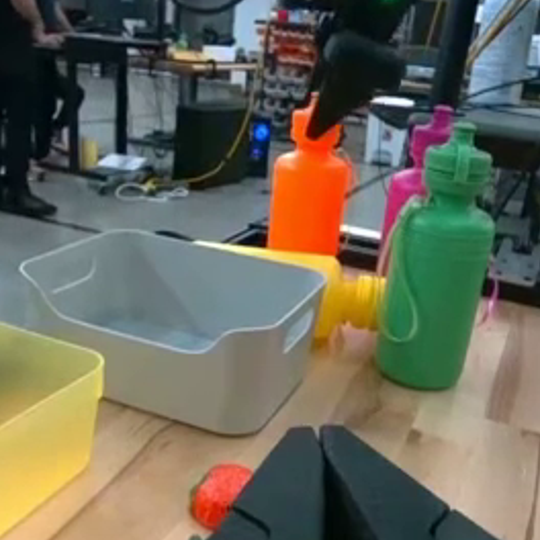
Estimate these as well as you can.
<question>Would you mind estimating how wide the green plastic squeeze bottle is?</question>
<answer>6.9 cm</answer>
<question>Please tell me how long the green plastic squeeze bottle is.</question>
<answer>19.5 cm</answer>
